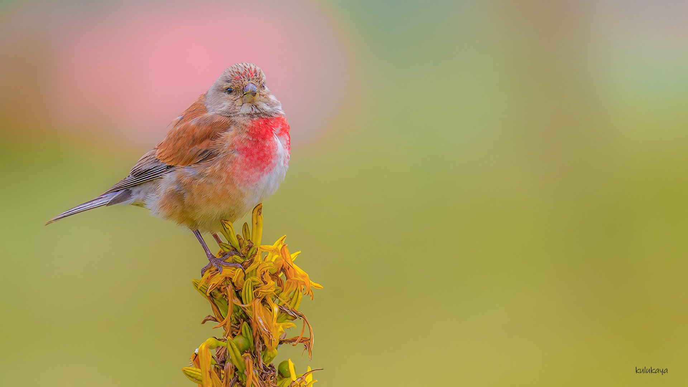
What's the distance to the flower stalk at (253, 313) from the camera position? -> About 0.230 m from the camera.
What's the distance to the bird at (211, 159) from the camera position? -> About 0.289 m from the camera.
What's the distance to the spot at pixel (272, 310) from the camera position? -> About 0.231 m from the camera.
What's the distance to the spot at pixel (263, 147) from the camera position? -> About 0.284 m from the camera.
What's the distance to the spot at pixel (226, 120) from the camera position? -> About 0.295 m from the camera.
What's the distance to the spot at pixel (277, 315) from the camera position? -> About 0.231 m from the camera.
